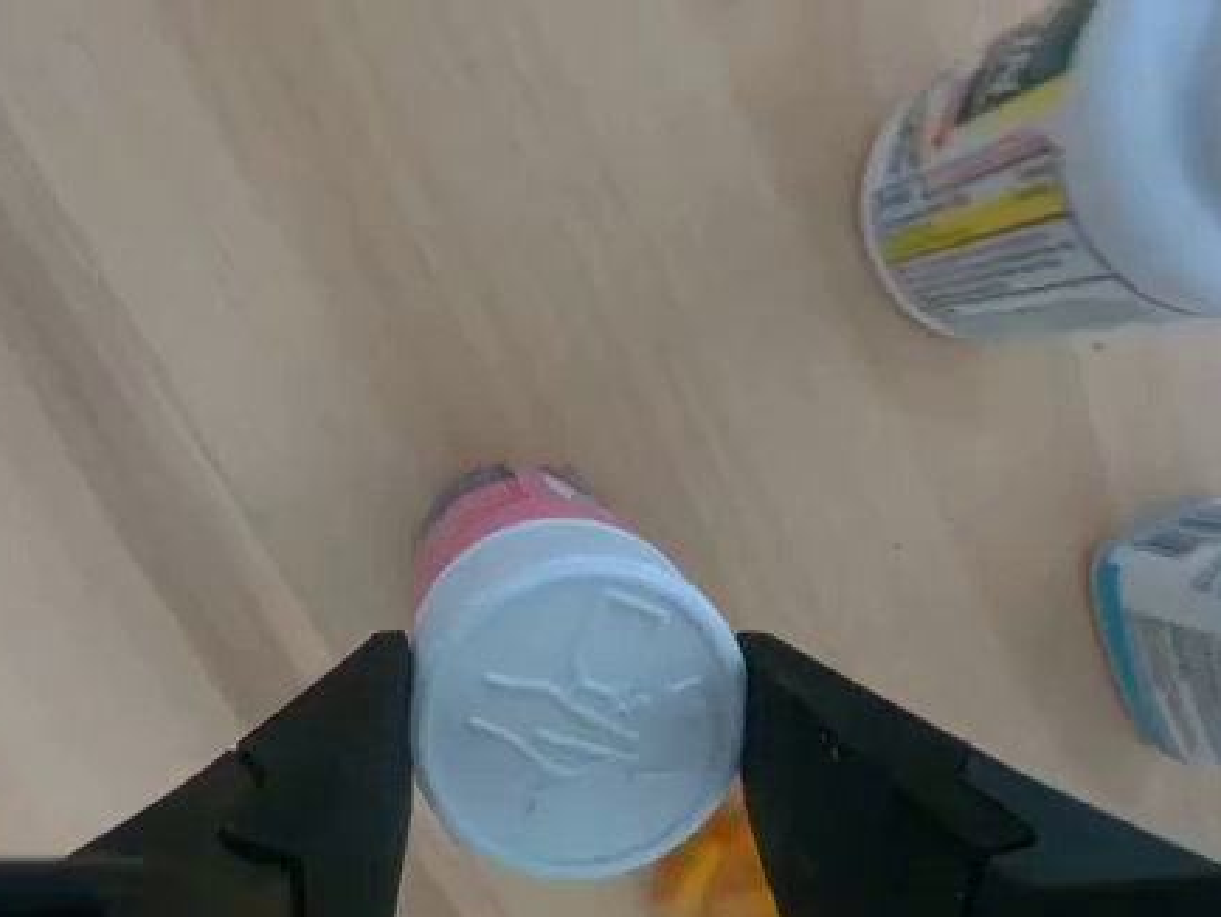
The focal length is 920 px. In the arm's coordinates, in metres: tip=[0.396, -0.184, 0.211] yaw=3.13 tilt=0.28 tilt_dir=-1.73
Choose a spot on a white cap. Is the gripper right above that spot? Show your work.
White cap: pixel (580, 679)
Where the gripper would land: (582, 667)
Error right in the image: about -0.001 m
Error up in the image: about 0.002 m
Image right, in the arm's axes = (cos(yaw), sin(yaw)) = (cos(3.13), sin(3.13)) = (-1.000, 0.012)
Image up, in the arm's axes = (-sin(yaw), cos(yaw)) = (-0.012, -1.000)
Move = error right * image right + error up * image up = -0.001 * (-1.000, 0.012) + 0.002 * (-0.012, -1.000) = (0.001, -0.002) m
Target = tip + move = (0.396, -0.184) + (0.001, -0.002) = (0.397, -0.186) m
Length of the move = sqrt(0.001^2 + (-0.002)^2) = 0.002 m
Lined up (within 0.02 m)? 0.002 < 0.02, so yes
